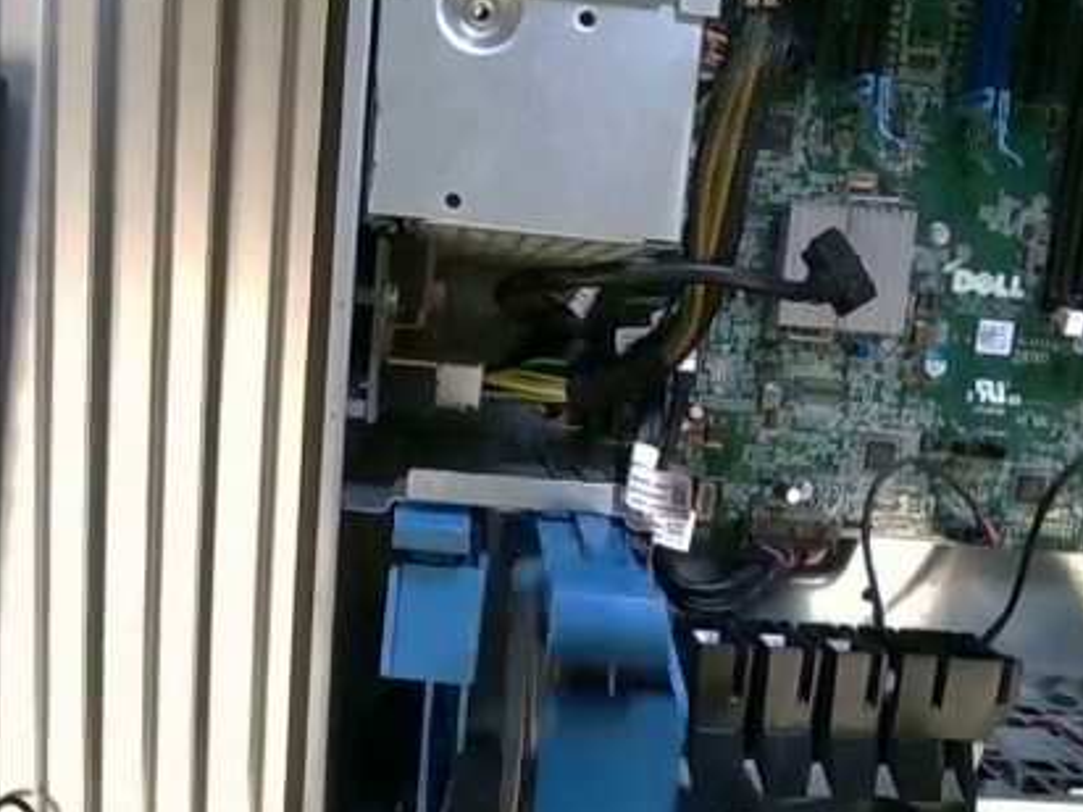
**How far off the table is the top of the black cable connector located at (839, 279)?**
About 3.2 inches.

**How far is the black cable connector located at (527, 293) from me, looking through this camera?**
About 11.4 inches.

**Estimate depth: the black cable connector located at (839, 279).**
About 11.6 inches.

